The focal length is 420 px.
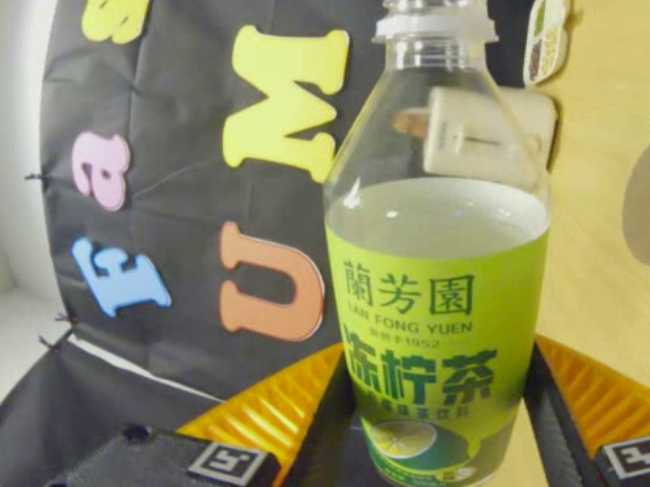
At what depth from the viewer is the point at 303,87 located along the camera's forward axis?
2.570 feet

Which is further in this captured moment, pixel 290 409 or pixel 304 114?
pixel 304 114

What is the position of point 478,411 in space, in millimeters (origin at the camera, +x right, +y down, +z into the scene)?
(38, 56, 103)

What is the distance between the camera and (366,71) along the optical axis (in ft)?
2.407

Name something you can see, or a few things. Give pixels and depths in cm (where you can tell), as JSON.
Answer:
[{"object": "cream block", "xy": [488, 131], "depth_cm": 8.6}, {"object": "clear bottle", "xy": [435, 282]}, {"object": "small oval dish", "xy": [547, 33]}]

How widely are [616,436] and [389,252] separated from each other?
0.072m

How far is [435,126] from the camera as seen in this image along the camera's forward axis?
0.087m

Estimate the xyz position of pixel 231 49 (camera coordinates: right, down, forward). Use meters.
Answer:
(-0.223, -0.449, 0.790)

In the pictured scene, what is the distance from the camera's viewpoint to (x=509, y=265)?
85 millimetres

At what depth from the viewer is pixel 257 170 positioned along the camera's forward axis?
88.2cm

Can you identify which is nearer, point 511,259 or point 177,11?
point 511,259

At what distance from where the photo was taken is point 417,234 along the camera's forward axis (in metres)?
0.086

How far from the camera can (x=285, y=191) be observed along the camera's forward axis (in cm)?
88.3

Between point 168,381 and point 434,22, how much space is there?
1275mm

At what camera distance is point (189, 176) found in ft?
3.061

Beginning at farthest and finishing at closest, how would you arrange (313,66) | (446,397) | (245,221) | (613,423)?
1. (245,221)
2. (313,66)
3. (446,397)
4. (613,423)

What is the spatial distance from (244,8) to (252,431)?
89.9 centimetres

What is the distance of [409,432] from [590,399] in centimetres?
5.1
